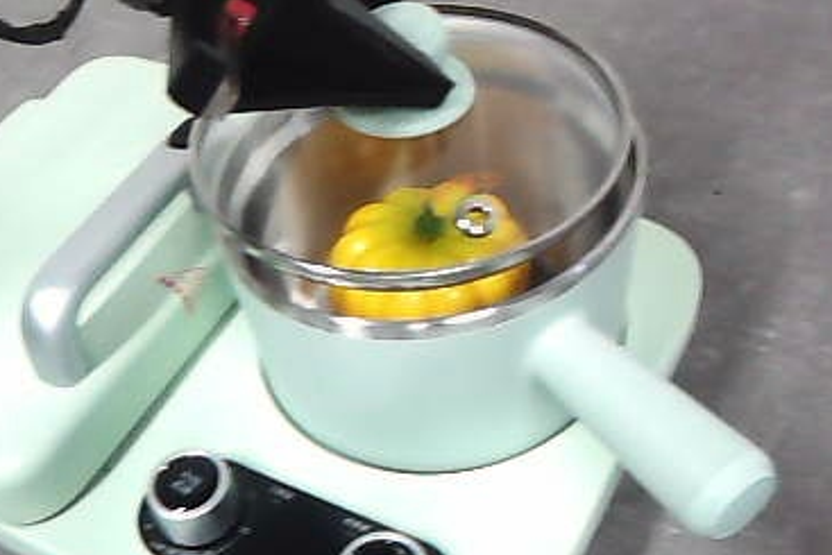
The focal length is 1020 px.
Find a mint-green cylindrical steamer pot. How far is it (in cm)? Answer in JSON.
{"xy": [459, 393], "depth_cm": 35.3}
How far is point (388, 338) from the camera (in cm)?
33.5
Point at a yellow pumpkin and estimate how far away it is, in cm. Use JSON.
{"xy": [438, 225], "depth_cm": 39.9}
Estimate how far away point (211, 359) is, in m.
0.45
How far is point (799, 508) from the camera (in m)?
0.41
